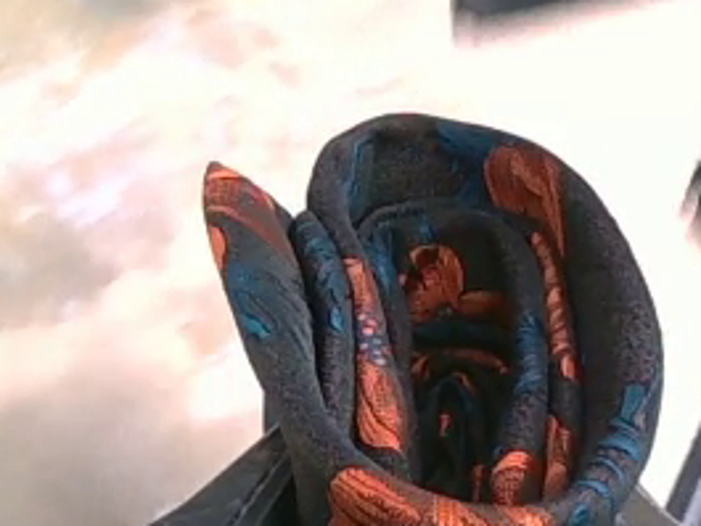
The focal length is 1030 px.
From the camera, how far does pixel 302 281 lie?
0.124 m

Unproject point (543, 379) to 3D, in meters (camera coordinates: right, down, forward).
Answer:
(0.023, 0.014, 0.122)

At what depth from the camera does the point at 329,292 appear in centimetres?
12.2

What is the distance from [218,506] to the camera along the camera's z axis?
0.110 metres

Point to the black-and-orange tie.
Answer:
(456,376)

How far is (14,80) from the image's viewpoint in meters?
0.228

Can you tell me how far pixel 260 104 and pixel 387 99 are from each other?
0.054 meters

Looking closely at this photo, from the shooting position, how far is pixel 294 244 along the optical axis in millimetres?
130

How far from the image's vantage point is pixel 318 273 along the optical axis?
0.124m

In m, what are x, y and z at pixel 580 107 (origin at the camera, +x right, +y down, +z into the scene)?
(0.093, -0.063, 0.411)

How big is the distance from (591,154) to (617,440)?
0.311m

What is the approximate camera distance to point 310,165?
28.5cm

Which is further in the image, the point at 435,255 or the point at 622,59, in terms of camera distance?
the point at 622,59

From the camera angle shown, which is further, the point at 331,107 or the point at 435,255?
the point at 331,107

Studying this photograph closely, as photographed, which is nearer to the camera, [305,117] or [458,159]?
[458,159]

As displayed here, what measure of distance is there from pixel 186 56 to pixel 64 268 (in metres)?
0.070

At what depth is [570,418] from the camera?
116 millimetres

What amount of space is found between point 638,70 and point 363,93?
202mm
